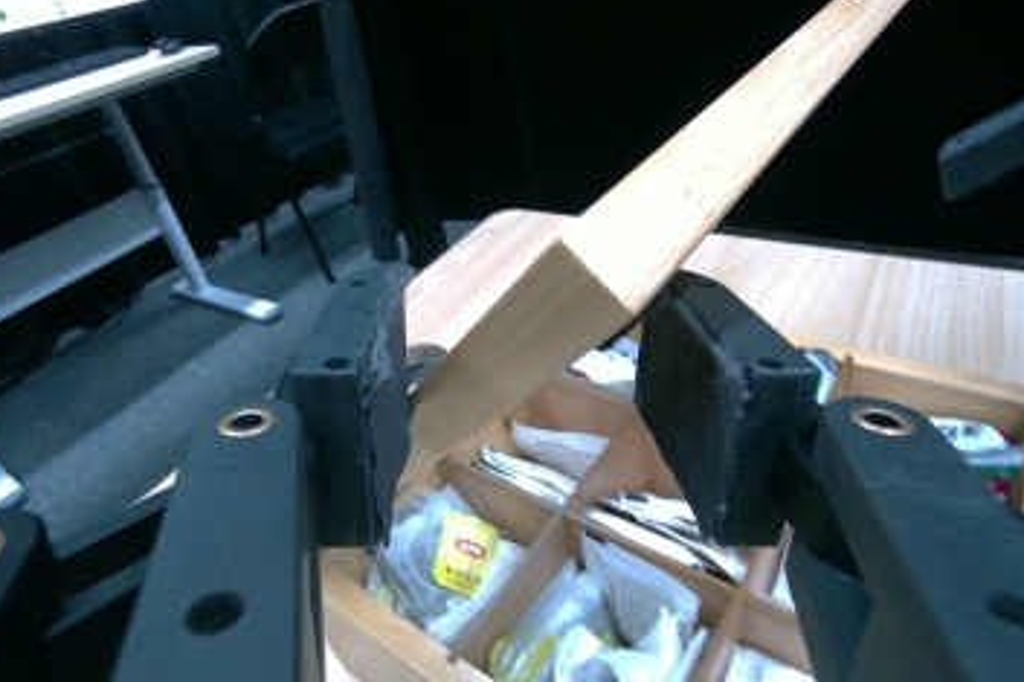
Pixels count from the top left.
Prompt: Looking at the picture, what's the actual width of the yellow-labelled sachet, in millimeters? Leave out the unit.
Response: 22

Prompt: So how far away from us is the yellow-labelled sachet in this picture, in millimeters? Leave out the unit.
Response: 271

